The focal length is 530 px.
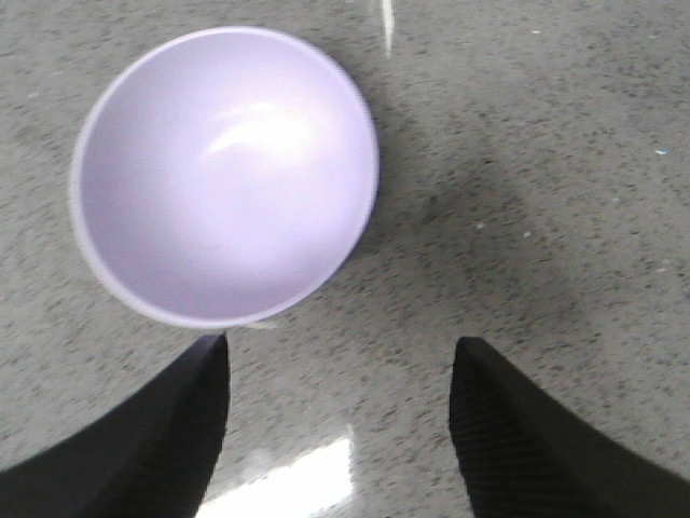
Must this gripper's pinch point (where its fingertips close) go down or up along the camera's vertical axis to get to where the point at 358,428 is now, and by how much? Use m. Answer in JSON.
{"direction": "down", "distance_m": 0.063}

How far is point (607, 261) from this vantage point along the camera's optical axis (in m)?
0.27

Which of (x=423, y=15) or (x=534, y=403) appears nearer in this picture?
(x=534, y=403)

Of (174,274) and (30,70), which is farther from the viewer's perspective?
(30,70)

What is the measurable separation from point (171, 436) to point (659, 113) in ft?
0.97

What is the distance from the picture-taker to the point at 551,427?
82mm

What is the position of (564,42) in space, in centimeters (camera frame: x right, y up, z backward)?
(12.1, 11.0, -29.5)

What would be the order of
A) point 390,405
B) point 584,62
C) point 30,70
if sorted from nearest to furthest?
1. point 390,405
2. point 584,62
3. point 30,70

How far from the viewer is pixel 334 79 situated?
239 mm

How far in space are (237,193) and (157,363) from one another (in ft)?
0.32

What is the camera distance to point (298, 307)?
28.1 centimetres

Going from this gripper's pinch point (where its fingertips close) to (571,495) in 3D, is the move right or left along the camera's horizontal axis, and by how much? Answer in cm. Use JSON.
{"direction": "right", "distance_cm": 2.8}

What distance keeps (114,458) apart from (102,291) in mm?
241

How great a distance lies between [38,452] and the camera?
0.916ft

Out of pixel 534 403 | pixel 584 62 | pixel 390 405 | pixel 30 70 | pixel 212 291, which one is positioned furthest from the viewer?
pixel 30 70

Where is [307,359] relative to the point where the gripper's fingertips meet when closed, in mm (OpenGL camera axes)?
(-18, -30, -156)

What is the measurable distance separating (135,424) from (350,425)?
20.3cm

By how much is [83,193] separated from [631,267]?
10.42 inches

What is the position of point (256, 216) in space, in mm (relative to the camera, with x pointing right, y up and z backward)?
(-45, 14, -280)

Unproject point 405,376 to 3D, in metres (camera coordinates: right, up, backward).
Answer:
(0.032, -0.067, -0.272)

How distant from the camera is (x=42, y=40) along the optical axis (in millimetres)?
320

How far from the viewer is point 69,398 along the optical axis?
283 mm

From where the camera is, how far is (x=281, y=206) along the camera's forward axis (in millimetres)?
280

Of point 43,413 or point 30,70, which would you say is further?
point 30,70

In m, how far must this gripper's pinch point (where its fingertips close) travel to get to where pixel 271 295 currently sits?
0.12

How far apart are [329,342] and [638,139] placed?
7.62 inches

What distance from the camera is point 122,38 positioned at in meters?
0.32
